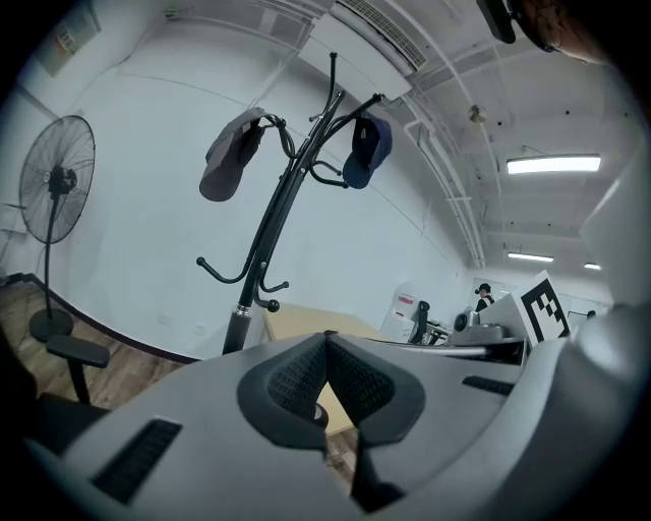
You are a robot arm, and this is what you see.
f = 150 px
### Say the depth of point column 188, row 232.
The camera is 854 mm from point column 188, row 232.

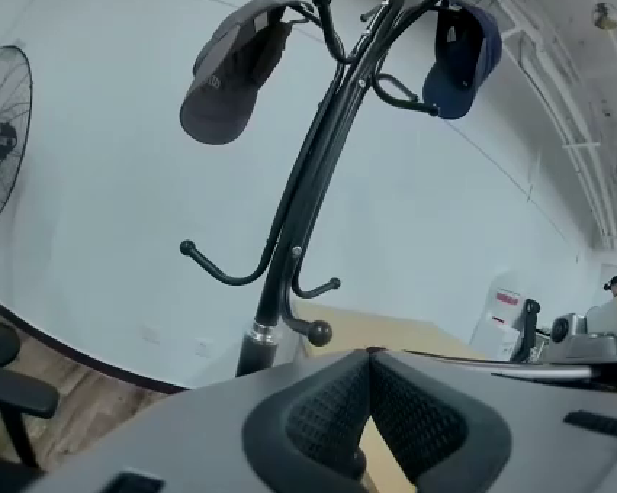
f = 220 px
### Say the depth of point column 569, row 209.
The camera is 1628 mm from point column 569, row 209.

